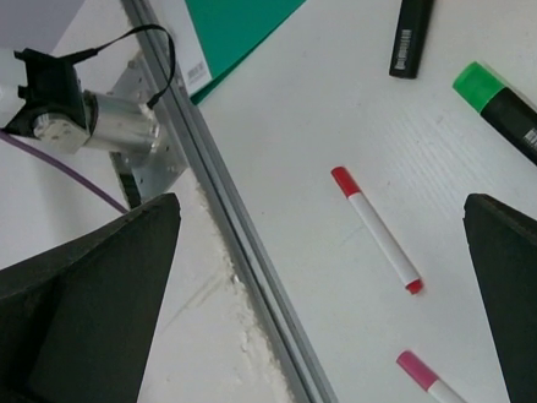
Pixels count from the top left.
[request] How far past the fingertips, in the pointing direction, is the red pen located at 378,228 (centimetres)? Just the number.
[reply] 11.7
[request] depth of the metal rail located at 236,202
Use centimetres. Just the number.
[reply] 49.5
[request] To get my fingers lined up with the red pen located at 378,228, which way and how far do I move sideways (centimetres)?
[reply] right 4.5
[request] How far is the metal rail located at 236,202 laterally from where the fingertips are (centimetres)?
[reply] left 8.9
